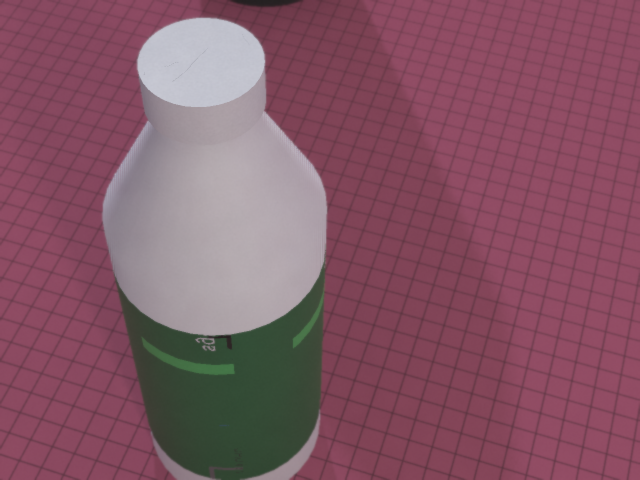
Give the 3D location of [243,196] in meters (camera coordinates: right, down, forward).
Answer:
(-0.019, -0.011, 0.274)

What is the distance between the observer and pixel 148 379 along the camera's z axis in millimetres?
338

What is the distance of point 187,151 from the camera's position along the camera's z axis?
26.6cm

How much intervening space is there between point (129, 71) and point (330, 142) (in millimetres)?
102

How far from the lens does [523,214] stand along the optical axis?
46.3 cm

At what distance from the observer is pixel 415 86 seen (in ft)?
1.663

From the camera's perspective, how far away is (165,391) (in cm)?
33.4

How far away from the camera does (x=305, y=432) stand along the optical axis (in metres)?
0.374

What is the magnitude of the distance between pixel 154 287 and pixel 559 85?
11.14 inches

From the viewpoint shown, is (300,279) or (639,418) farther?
(639,418)

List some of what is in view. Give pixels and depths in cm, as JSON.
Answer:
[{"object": "bottle", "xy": [219, 261], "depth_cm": 28.0}]

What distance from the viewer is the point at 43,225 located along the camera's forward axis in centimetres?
45.5

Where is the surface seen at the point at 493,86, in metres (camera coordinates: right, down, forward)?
(0.080, -0.071, 0.508)

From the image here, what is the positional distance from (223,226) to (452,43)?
10.98 inches

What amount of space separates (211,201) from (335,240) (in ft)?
0.604

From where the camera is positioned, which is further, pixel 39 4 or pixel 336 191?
pixel 39 4

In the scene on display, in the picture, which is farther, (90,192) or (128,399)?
(90,192)

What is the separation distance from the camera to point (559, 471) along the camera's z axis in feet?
1.287
